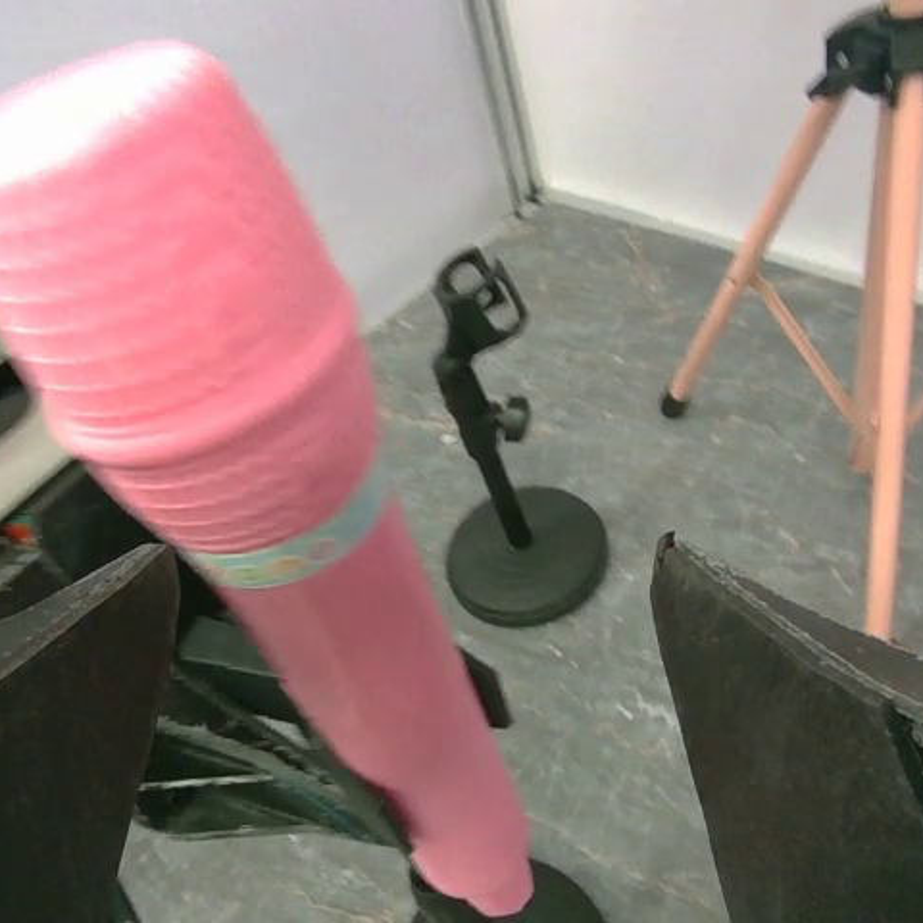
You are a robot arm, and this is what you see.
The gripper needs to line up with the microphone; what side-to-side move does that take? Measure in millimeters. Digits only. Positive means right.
-28
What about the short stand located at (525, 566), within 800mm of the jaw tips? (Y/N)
Y.
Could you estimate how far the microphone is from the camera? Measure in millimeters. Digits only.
95
